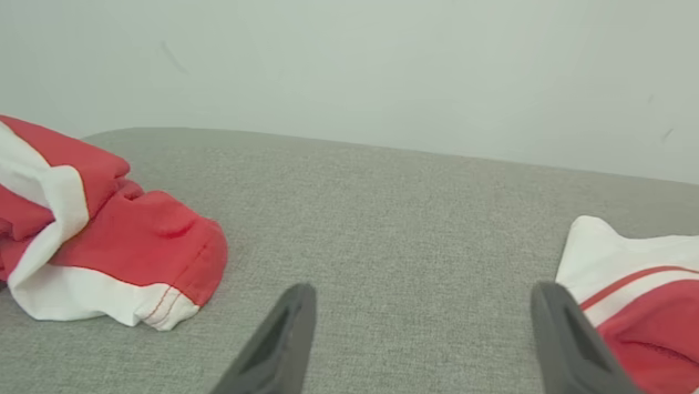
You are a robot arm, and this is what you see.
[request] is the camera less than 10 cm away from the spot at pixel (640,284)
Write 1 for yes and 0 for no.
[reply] 0
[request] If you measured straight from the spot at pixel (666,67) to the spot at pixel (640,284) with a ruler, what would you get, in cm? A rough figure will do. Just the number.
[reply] 47
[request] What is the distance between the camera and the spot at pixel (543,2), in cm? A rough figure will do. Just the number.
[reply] 60
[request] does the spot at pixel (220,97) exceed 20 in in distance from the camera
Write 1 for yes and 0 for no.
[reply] 1
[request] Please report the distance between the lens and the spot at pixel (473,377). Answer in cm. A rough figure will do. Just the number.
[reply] 23
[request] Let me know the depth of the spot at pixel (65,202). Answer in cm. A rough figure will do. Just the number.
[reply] 28
